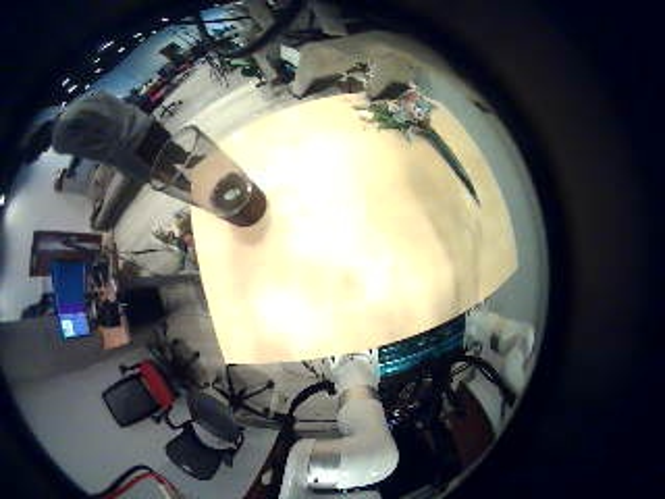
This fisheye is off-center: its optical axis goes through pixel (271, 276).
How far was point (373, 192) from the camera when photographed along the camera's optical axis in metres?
0.298

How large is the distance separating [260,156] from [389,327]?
1.881ft

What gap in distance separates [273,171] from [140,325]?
193.5cm

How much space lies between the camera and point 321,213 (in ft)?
1.132

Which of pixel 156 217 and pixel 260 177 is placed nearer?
pixel 260 177

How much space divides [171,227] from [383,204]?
1.405 m

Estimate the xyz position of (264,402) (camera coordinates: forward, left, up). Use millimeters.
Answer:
(1243, 55, -1217)

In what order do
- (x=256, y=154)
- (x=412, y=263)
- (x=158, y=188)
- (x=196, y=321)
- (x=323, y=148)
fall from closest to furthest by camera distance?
(x=158, y=188)
(x=412, y=263)
(x=323, y=148)
(x=256, y=154)
(x=196, y=321)

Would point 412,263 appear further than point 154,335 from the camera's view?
No

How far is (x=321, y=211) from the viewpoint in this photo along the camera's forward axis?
1.132ft

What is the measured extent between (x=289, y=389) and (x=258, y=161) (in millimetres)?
1531

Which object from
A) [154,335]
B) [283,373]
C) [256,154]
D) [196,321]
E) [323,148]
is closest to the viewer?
[323,148]

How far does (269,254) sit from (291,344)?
0.787 ft

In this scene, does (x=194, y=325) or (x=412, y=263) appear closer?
(x=412, y=263)

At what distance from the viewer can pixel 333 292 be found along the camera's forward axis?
0.344m

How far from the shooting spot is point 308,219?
356 mm

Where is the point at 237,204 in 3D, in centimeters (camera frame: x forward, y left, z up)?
(29.9, 6.7, 14.8)

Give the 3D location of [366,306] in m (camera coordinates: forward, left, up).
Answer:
(0.319, -0.220, -0.069)

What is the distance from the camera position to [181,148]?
0.196 m

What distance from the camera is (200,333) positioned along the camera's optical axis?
1437 millimetres

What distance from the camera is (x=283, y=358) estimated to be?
392 millimetres

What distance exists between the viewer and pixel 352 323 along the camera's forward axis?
13.04 inches

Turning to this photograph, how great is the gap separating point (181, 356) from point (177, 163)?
1.987 m
